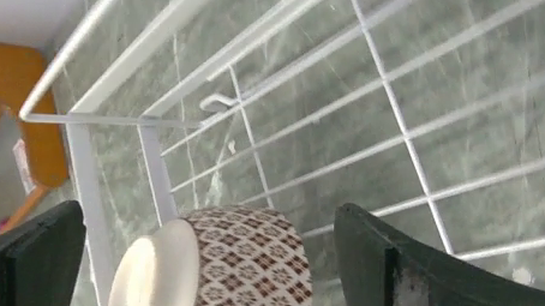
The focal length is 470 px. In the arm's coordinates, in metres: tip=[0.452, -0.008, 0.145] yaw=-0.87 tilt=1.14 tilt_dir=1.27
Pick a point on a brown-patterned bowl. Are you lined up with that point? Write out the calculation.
Brown-patterned bowl: pixel (226, 269)
Spot straight below the gripper: (422, 188)
Error right in the picture ≈ -0.038 m
Error up in the picture ≈ -0.032 m
Picture right, in the arm's axes = (cos(yaw), sin(yaw)) = (cos(-0.87), sin(-0.87)) = (0.645, -0.764)
Picture up, in the arm's axes = (-sin(yaw), cos(yaw)) = (0.764, 0.645)
Move = error right × picture right + error up × picture up = -0.038 × (0.645, -0.764) + (-0.032) × (0.764, 0.645) = (-0.049, 0.008) m
Goal = tip + move = (0.452, -0.008) + (-0.049, 0.008) = (0.403, 0.000) m
Distance to move = √((-0.049)² + 0.008²) = 0.050 m
Lined up (within 0.02 m)? 0.050 ≥ 0.02, so no
